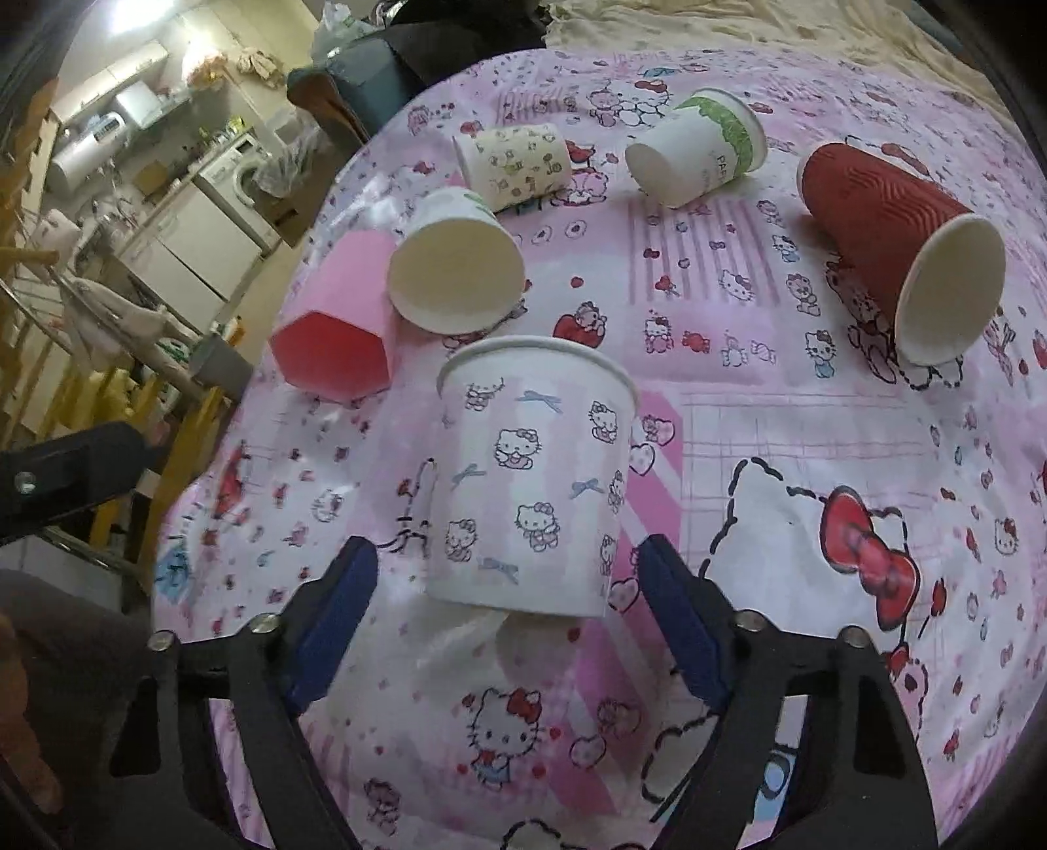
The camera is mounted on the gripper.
1. Which is further off, the pink Hello Kitty bedsheet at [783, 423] or the Hello Kitty cup at [532, 458]? Tell me briefly.
The pink Hello Kitty bedsheet is more distant.
2. How wide does the Hello Kitty cup at [532, 458] measure (cm)? Tell me briefly.
Close to 5.3 cm.
3. I'm wondering how far the pink Hello Kitty bedsheet at [783, 423] is from the Hello Kitty cup at [532, 458]. Use cm. Tell me briefly.
Looks like 11.4 cm.
